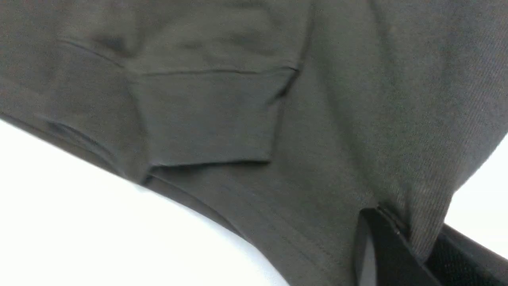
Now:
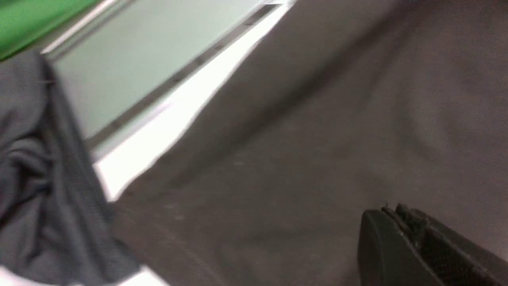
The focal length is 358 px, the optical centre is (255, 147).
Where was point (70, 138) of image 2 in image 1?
out of view
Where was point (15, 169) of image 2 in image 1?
out of view
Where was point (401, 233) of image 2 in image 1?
on the gripper
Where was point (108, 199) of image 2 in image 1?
out of view
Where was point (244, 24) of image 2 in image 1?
out of view
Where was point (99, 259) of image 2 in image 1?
out of view
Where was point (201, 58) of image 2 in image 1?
out of view
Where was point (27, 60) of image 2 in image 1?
out of view
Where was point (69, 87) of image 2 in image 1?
out of view
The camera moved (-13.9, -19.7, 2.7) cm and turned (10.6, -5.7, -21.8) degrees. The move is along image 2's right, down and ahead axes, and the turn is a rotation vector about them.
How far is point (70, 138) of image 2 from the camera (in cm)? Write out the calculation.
Same point in image 1: out of view, so can't triangulate
Depth by eye ≈ 27.9 cm
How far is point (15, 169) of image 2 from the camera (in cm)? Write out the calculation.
Same point in image 1: out of view, so can't triangulate
Depth by eye ≈ 25.1 cm
